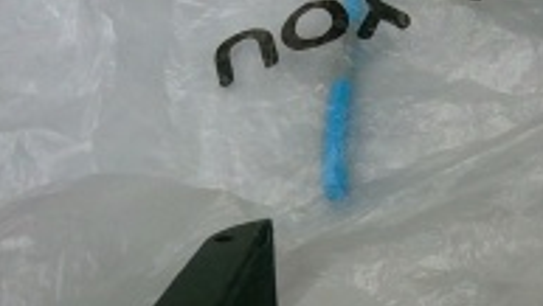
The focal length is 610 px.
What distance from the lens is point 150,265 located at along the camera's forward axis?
0.194m

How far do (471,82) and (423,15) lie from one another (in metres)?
0.038

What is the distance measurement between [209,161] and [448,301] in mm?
95

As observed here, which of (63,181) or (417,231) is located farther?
(63,181)

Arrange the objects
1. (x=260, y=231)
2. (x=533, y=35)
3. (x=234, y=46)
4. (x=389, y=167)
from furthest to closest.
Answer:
(x=234, y=46) > (x=533, y=35) > (x=389, y=167) > (x=260, y=231)

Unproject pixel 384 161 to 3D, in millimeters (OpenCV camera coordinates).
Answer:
(38, 3, 204)

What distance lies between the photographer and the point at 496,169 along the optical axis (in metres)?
0.193

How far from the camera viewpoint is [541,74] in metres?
0.215

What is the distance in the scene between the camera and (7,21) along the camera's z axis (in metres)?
0.285

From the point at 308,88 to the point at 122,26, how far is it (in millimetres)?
87

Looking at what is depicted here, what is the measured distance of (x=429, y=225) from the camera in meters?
0.184

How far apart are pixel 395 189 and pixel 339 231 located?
0.024 meters

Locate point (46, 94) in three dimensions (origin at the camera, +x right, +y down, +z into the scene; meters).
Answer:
(-0.083, -0.021, 0.252)

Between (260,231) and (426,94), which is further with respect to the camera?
(426,94)

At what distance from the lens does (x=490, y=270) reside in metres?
0.170

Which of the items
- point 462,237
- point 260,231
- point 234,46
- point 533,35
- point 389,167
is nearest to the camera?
point 260,231

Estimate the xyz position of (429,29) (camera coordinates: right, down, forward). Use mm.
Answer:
(62, -48, 237)

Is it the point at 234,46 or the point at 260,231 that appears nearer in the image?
the point at 260,231

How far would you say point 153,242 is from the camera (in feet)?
0.652

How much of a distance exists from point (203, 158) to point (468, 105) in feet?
0.310

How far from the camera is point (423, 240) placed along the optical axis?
182mm

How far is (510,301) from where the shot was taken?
0.163m

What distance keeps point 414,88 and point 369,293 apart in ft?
0.276
